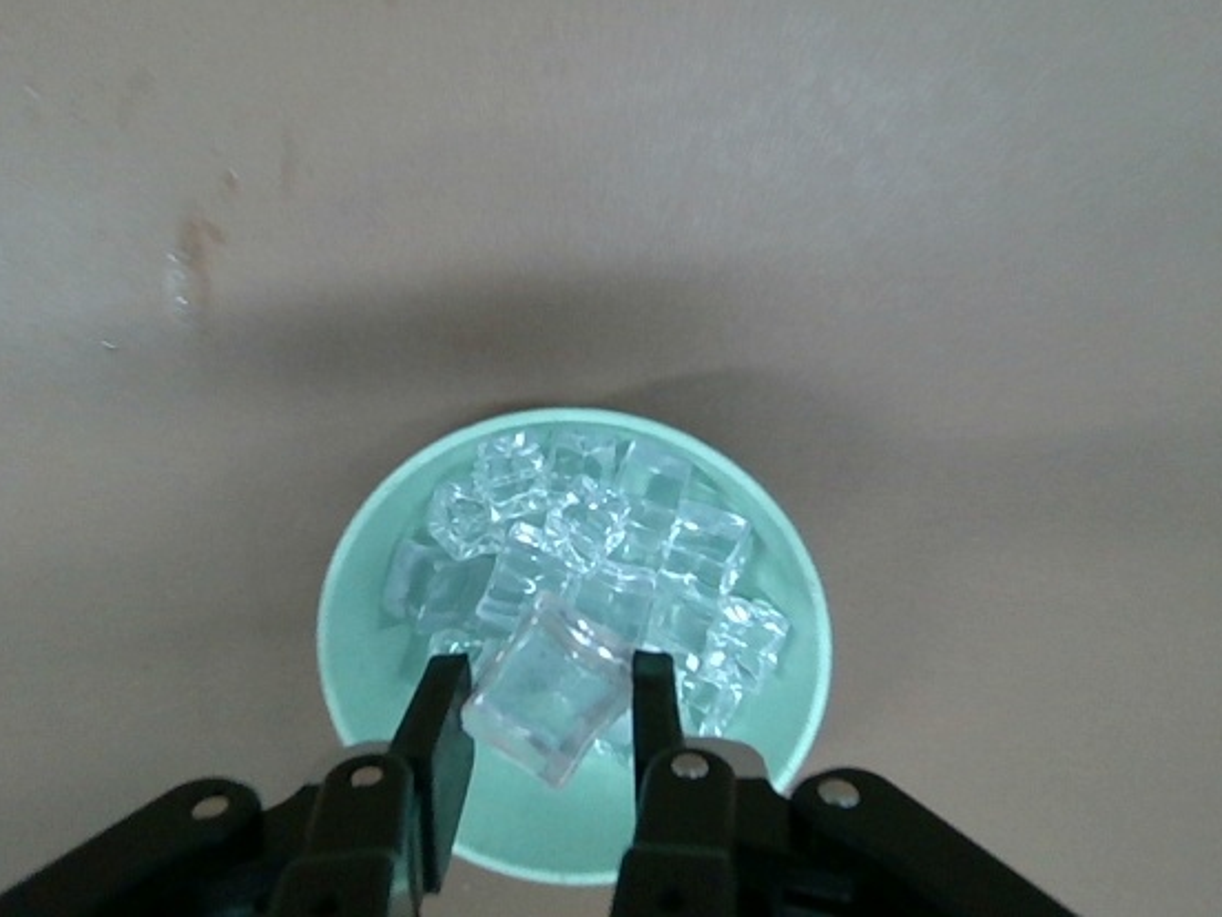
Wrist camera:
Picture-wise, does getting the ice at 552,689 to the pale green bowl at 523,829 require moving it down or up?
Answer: down
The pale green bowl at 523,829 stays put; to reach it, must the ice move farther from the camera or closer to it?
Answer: farther
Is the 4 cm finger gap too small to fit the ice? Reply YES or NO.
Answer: NO
